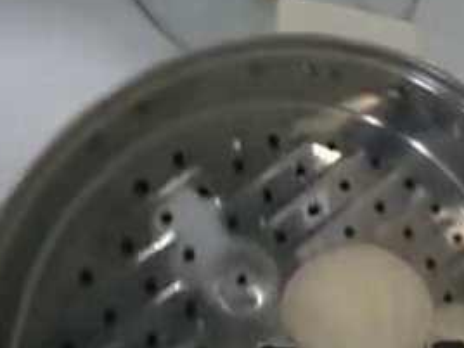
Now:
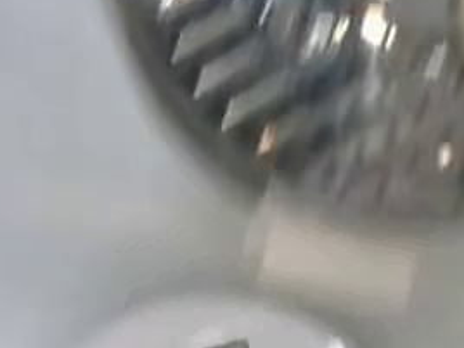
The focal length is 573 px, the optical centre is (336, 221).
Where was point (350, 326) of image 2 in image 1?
out of view
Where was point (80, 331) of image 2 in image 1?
out of view
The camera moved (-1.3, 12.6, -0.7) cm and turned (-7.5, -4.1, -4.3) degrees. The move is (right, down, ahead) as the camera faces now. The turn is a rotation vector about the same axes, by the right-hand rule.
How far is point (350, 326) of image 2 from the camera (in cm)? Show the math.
In image 1: out of view, so can't triangulate
Depth ≈ 48.1 cm
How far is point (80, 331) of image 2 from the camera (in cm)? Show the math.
In image 1: out of view, so can't triangulate
Depth ≈ 43.6 cm
